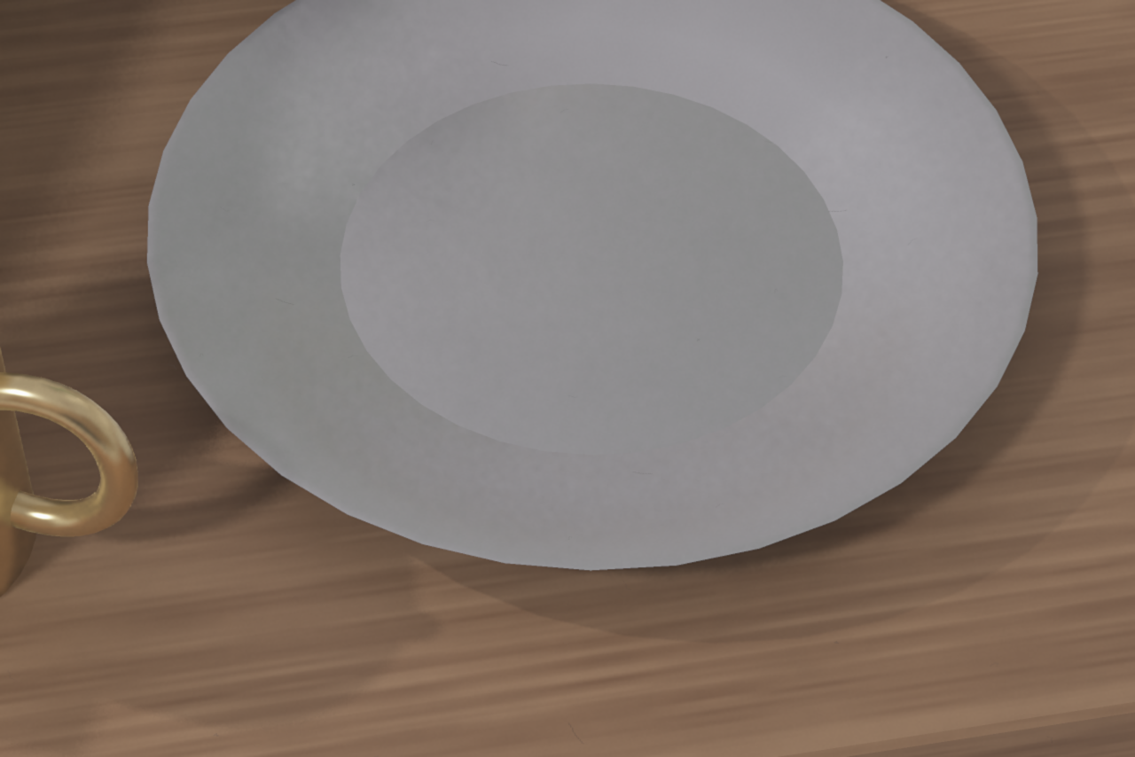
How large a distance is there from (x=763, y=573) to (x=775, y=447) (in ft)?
0.13

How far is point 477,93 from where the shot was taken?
885 millimetres

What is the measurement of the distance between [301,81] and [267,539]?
0.17 meters

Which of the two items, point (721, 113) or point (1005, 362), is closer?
point (1005, 362)

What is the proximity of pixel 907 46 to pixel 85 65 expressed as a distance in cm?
26.4

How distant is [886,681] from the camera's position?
2.451ft

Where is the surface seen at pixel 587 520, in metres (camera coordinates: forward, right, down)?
(0.761, 0.005, 0.039)

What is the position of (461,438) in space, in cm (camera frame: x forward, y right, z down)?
(79.3, -3.0, 1.7)

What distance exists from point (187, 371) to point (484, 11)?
0.18 meters

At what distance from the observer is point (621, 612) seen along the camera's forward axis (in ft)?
2.50

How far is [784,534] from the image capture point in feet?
2.45

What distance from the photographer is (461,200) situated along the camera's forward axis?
0.85 metres

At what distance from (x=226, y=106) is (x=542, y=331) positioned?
0.12m

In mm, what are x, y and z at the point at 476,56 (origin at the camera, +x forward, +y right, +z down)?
(890, -29, -103)

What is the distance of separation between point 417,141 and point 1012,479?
0.22 meters

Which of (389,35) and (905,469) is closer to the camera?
(905,469)

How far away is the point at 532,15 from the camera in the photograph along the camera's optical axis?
0.90 m

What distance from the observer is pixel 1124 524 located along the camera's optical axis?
0.78 meters

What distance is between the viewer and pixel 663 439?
0.80 metres

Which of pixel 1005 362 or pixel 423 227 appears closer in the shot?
pixel 1005 362

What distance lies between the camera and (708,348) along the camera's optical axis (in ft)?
2.68
